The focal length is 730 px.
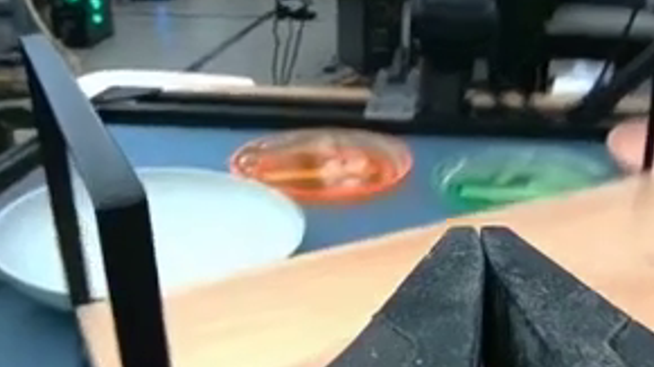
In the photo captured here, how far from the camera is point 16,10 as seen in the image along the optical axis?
3647 mm

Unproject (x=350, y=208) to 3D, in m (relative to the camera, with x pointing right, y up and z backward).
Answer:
(0.021, -0.019, -0.580)

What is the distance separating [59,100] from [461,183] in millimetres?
438

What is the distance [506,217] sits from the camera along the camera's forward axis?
1.511ft

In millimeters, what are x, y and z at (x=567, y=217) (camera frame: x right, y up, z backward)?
(155, -22, -456)

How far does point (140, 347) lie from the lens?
0.176 meters

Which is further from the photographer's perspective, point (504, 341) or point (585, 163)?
point (585, 163)

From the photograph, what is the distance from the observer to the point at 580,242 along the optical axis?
0.419 meters

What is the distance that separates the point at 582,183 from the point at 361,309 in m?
0.327

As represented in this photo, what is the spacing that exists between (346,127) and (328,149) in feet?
0.258

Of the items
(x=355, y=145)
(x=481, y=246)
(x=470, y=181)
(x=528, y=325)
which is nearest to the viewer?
(x=528, y=325)

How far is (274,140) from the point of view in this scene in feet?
2.338

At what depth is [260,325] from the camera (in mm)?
352

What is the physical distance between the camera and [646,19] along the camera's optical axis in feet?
3.359

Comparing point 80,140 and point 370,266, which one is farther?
point 370,266

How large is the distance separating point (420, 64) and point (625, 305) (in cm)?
45.2

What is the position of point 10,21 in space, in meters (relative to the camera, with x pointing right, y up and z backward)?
(-1.572, 0.821, -3.838)

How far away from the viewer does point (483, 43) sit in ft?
2.413

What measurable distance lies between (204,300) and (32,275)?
14.3cm

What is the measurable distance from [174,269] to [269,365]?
0.174 meters

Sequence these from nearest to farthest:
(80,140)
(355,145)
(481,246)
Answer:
(481,246) < (80,140) < (355,145)

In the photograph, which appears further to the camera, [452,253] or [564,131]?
[564,131]

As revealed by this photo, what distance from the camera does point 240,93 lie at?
0.832m
